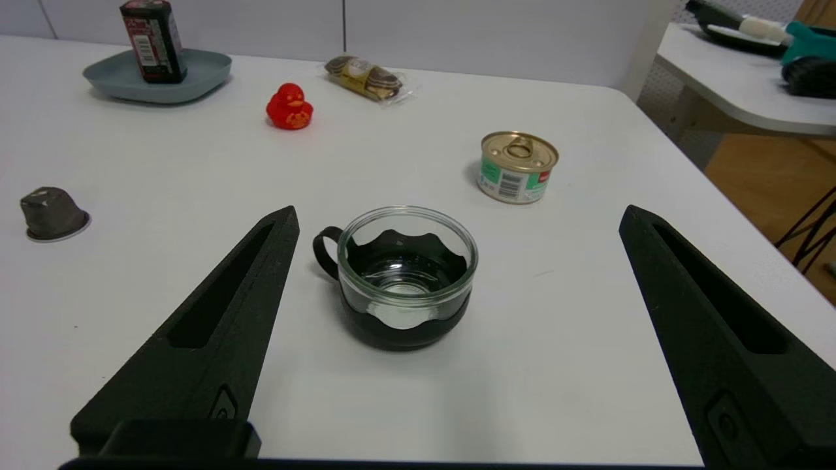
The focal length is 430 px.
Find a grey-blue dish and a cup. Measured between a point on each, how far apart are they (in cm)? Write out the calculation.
Grey-blue dish: pixel (114, 77), depth ≈ 48.0 cm
Cup: pixel (401, 268), depth ≈ 27.1 cm
Offset across the image ≈ 39.5 cm
Depth offset = 48.0 - 27.1 = 20.9 cm
Straight-line distance = √(offset across the image² + depth offset²) = √(39.5² + 20.9²) = 44.7 cm
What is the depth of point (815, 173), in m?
2.086
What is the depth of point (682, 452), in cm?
20.5
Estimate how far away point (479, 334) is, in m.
0.252
